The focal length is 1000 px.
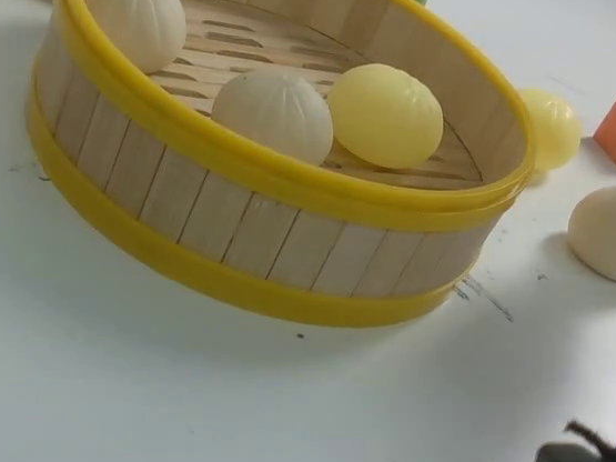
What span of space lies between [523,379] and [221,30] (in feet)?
0.737

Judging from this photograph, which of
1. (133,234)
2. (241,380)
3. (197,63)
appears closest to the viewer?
(241,380)

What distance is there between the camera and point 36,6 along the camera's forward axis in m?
0.506

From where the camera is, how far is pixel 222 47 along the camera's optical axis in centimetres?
49.5

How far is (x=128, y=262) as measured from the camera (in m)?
0.381

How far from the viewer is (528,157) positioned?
0.437 m

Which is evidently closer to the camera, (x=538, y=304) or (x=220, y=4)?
(x=538, y=304)

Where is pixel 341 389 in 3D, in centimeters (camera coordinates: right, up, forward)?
(1.2, -5.9, 37.4)

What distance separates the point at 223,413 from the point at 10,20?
0.251 m

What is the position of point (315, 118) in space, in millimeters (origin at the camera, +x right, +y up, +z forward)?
(3, 45, 405)

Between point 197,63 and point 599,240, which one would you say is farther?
point 599,240

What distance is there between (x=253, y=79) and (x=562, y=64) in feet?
1.327

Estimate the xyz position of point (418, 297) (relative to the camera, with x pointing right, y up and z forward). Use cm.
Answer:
(4.5, -2.7, 41.9)

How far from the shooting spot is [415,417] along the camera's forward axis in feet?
1.244

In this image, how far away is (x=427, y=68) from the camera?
0.529 m

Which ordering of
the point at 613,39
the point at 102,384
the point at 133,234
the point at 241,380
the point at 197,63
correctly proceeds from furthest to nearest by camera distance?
the point at 613,39 → the point at 197,63 → the point at 133,234 → the point at 241,380 → the point at 102,384

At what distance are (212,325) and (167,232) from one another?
3.9 centimetres

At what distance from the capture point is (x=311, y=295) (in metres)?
0.390

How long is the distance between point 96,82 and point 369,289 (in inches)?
5.19

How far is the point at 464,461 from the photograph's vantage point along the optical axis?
37.1 centimetres

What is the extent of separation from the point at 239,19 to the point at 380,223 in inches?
7.63

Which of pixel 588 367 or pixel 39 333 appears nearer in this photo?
pixel 39 333

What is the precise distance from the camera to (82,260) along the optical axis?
1.217 feet
